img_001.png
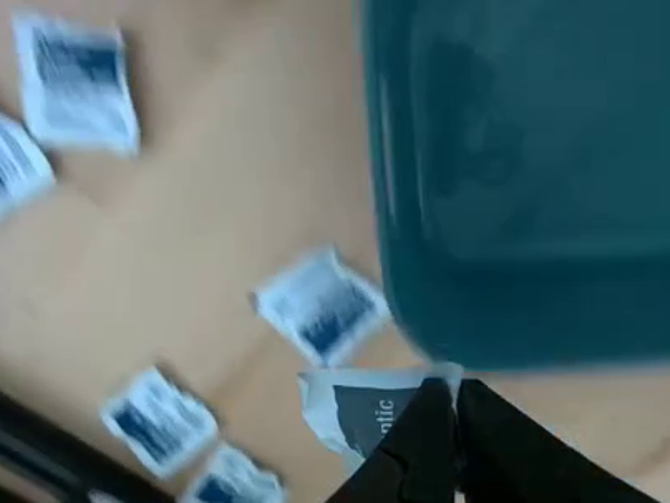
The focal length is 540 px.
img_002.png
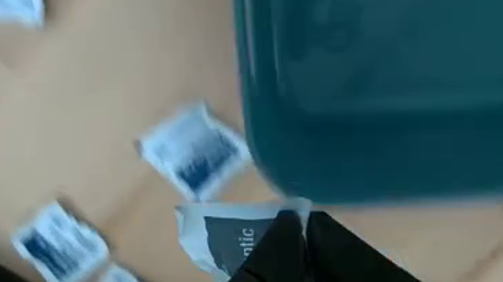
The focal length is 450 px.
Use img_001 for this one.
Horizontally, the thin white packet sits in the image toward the left.
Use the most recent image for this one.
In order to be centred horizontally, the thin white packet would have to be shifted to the right.
